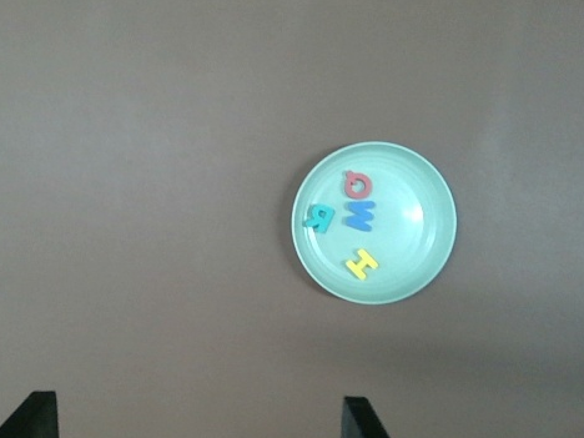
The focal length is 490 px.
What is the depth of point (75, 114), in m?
0.64
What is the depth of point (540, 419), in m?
0.62
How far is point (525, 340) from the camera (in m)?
0.61
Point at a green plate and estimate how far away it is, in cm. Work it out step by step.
Location: (374, 216)
Opposite edges: (292, 223), (456, 223)
Size in the image = 456 - 292 = 164 px
Real size ≈ 19.9 cm
Depth = focal length · real size / size in the image = 490 · 19.9 / 164 = 59.5 cm
